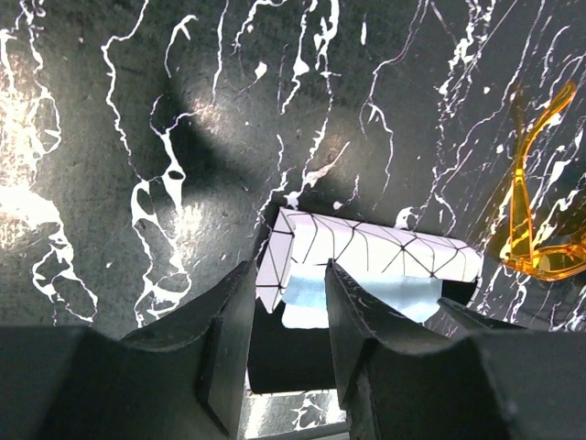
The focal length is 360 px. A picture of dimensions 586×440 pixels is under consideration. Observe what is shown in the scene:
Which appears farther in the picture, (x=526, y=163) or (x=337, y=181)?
(x=526, y=163)

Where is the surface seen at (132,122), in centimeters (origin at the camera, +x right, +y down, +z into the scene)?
(-7.3, -4.5, 15.9)

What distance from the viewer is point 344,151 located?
20.9cm

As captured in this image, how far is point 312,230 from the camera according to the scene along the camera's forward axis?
7.36 inches

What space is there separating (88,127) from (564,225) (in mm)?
392

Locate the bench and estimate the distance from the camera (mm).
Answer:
(110, 110), 154 mm

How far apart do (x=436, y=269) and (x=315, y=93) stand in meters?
0.138

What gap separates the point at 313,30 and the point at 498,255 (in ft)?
0.819

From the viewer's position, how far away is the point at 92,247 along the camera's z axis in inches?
6.83

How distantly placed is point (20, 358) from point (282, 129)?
16.9 cm

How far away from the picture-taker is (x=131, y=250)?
18.2 centimetres

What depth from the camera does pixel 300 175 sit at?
0.668 feet

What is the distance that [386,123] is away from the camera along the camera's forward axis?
0.212 meters

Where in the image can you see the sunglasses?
(548, 263)

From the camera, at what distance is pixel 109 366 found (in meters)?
0.039

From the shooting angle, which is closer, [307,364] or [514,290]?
[307,364]

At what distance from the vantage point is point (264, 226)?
0.679 feet

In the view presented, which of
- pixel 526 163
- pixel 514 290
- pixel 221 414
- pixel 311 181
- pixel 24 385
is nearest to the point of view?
pixel 24 385

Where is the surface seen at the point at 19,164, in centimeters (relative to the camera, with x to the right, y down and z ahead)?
(-11.6, -2.5, 14.9)
